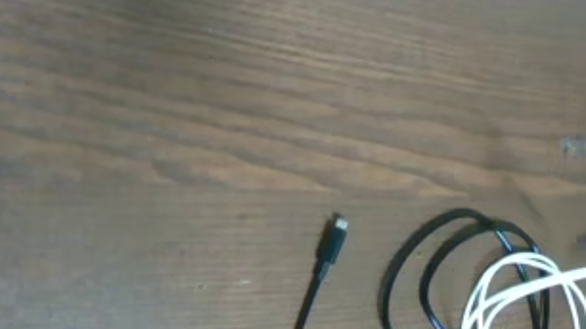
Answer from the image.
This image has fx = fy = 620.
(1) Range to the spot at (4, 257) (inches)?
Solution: around 12.2 inches
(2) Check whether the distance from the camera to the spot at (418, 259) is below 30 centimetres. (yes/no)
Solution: no
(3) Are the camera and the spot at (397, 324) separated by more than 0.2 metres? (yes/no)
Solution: yes
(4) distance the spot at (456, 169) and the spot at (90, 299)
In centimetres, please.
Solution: around 24.0 centimetres
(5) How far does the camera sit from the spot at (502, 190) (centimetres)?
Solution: around 43.4 centimetres
